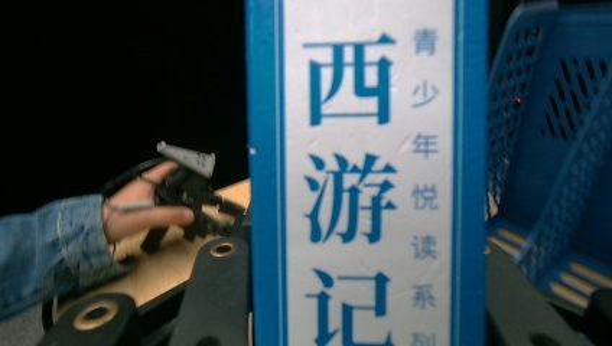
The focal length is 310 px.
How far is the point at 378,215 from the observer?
0.185 ft

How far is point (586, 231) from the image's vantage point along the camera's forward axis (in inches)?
13.89

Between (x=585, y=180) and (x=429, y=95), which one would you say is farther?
(x=585, y=180)

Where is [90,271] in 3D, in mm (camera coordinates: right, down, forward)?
(-251, 116, 362)

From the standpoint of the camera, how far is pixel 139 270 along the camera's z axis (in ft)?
1.37

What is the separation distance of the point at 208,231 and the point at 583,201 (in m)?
0.43

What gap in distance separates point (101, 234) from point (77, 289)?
8.1 cm

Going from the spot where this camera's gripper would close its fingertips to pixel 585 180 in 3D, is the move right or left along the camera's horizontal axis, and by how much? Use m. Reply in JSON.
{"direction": "right", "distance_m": 0.256}

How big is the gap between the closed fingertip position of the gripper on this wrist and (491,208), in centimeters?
39.4

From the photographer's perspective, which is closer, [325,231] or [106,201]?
[325,231]

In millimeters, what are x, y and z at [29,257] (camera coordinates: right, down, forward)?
(-290, 89, 328)

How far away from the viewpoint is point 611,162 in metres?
0.31

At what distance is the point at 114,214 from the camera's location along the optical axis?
36.4 cm

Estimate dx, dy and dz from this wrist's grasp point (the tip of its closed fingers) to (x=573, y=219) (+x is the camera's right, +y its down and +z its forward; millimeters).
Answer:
(273, 43, 215)

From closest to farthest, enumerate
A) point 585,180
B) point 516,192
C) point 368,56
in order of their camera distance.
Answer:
point 368,56, point 585,180, point 516,192

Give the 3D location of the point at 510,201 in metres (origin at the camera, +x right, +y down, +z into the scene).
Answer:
(0.272, 0.038, 0.415)

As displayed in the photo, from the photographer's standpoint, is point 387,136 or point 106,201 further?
point 106,201

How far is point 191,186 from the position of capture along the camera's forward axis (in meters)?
0.42

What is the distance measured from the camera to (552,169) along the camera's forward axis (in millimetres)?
366

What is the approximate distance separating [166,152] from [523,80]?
0.42 metres

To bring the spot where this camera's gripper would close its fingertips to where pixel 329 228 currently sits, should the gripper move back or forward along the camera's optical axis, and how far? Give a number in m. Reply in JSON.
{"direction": "back", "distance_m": 0.055}

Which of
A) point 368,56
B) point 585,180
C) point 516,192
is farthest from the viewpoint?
point 516,192

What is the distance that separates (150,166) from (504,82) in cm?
42.6

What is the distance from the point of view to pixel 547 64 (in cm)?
33.2

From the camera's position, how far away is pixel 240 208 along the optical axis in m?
0.50

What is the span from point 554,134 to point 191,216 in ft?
1.45

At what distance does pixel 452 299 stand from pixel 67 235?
411 millimetres
